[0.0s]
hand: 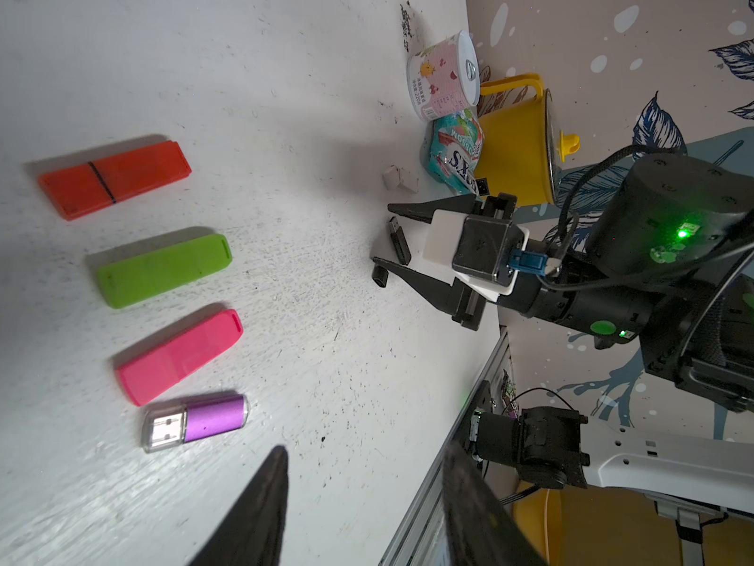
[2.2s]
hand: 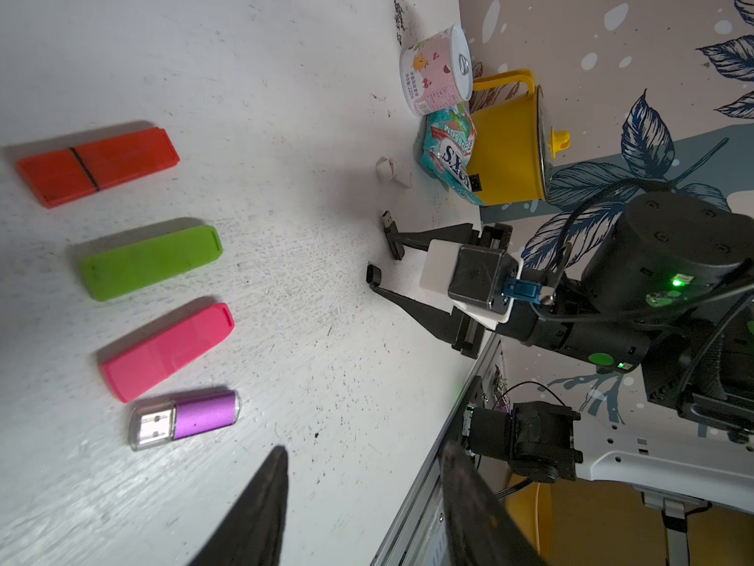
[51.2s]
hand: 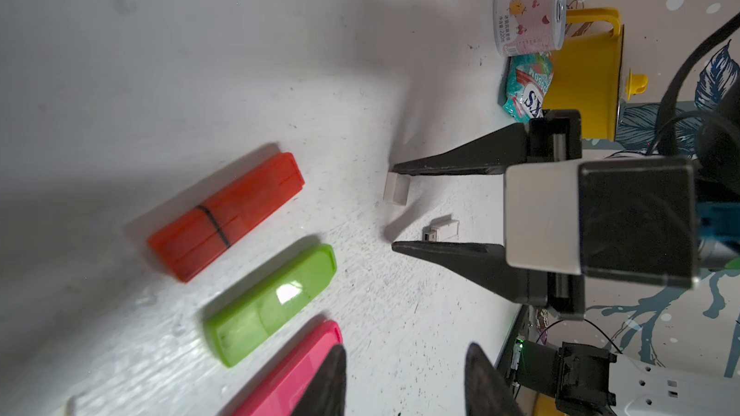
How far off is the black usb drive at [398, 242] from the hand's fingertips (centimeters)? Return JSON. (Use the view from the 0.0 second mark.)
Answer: {"value_cm": 25.1}
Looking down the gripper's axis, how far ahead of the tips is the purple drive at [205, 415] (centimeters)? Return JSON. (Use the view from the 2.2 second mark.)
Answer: {"value_cm": 4.9}
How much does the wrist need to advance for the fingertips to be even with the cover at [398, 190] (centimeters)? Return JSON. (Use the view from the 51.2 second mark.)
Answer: {"value_cm": 11.0}
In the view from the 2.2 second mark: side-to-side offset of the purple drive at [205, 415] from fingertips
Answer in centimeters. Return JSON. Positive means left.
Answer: {"left_cm": 7.9}
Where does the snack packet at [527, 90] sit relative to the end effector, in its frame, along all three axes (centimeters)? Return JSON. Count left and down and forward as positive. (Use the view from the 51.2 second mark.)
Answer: {"left_cm": -15.2, "down_cm": -0.8, "forward_cm": 32.6}
